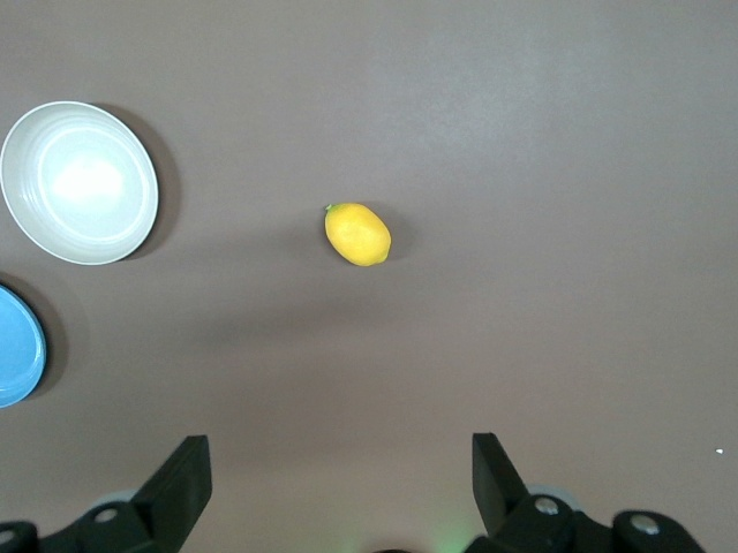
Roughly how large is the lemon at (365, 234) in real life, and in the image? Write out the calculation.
Actual span ≈ 7.2 cm
Edge pixels: (326, 234), (389, 234)
Span in the image = 389 - 326 = 63 px
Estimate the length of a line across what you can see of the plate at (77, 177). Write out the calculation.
Actual span ≈ 20.2 cm
Edge pixels: (78, 103), (78, 263)
Span in the image = 263 - 103 = 160 px
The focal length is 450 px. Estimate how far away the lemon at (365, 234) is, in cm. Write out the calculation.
Distance = focal length · actual span / span in the image = 450 · 7.2 / 63 = 51.4 cm
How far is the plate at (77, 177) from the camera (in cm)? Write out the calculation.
Distance = focal length · actual span / span in the image = 450 · 20.2 / 160 = 56.8 cm
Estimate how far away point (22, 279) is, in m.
0.609
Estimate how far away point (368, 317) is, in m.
0.595
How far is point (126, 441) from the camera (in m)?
0.663
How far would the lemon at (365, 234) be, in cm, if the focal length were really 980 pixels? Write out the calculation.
Distance = focal length · actual span / span in the image = 980 · 7.2 / 63 = 112.0 cm
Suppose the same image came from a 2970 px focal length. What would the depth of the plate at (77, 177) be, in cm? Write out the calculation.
Distance = focal length · actual span / span in the image = 2970 · 20.2 / 160 = 375.0 cm
